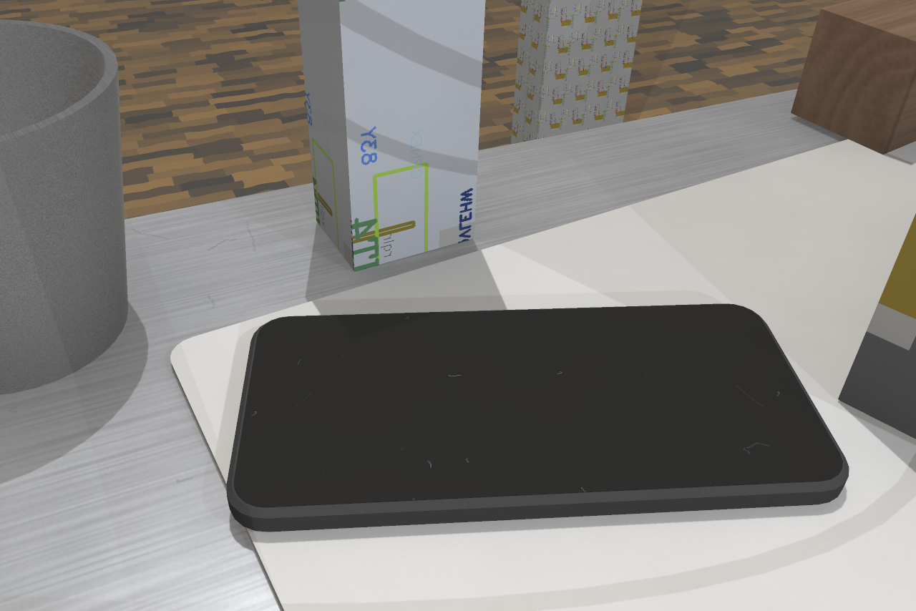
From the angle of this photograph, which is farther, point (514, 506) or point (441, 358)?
point (441, 358)

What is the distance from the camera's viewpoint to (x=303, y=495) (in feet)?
0.66

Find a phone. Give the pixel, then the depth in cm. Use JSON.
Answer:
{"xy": [522, 418], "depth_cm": 22.3}

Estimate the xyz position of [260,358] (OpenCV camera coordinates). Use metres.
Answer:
(-0.056, 0.015, 0.239)

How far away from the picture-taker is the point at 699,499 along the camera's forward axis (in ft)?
0.68

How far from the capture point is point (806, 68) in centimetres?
38.4

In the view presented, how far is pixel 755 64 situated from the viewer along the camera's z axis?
2924 mm

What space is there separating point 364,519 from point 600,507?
0.06 m

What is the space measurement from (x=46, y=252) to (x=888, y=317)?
218mm

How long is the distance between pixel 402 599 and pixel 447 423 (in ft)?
0.16

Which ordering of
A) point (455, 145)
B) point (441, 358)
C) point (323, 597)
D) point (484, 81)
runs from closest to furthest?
point (323, 597) < point (441, 358) < point (455, 145) < point (484, 81)

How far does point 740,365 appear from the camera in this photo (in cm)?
24.2

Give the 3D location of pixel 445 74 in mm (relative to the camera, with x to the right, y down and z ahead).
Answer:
(-4, -72, 264)

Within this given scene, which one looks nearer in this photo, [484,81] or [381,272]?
[381,272]

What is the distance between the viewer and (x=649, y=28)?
10.418 feet

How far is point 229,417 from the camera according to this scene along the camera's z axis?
0.760ft

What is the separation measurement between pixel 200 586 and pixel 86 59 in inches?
5.94

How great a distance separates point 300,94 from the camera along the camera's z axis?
261.9cm
